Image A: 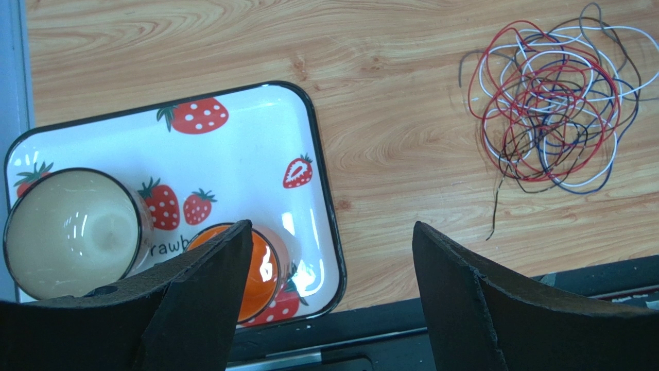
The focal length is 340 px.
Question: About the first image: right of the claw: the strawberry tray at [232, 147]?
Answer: nope

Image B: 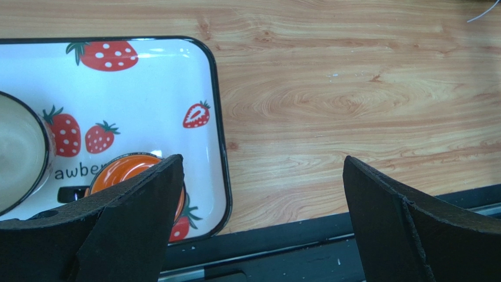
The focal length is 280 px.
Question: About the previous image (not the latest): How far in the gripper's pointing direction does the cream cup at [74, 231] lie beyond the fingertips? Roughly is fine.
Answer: 11 centimetres

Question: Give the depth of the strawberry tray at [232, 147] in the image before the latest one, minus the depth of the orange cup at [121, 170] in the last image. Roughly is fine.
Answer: 12 centimetres

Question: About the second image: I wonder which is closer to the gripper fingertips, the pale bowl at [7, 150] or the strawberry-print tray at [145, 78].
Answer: the strawberry-print tray

